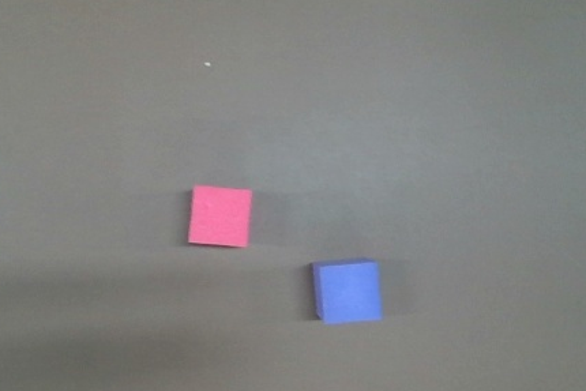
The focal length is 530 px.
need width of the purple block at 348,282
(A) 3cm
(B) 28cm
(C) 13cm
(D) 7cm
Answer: D
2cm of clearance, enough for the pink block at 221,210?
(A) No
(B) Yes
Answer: A
